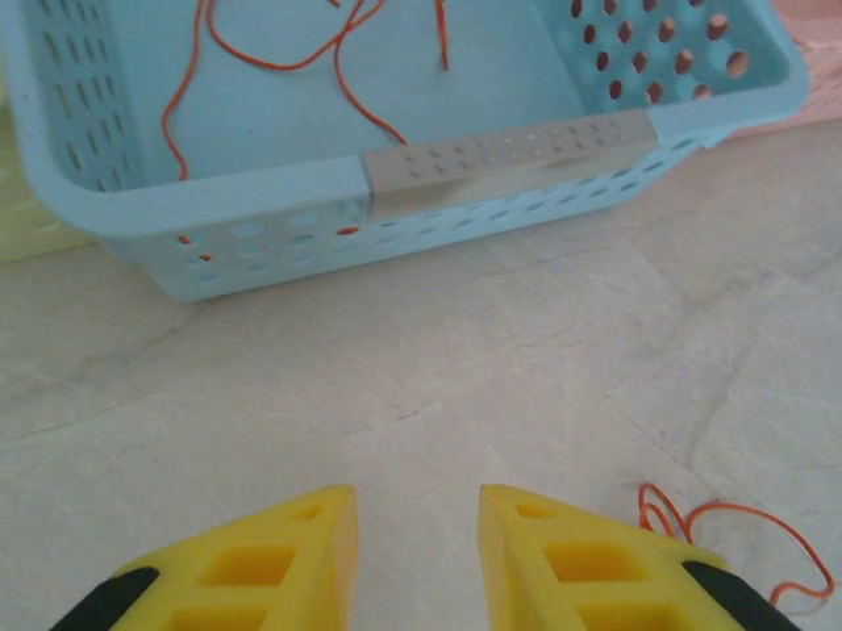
> To back away from the blue basket located at <566, 105>, should the gripper move toward the right or left side of the image?
left
> Suppose the picture is rotated 270 degrees clockwise. Is the pink basket located at <811, 29> then in the top or bottom half?
top
> With x growing to the right, is centre_x minus the pink basket located at <811, 29>'s x less than zero?
yes
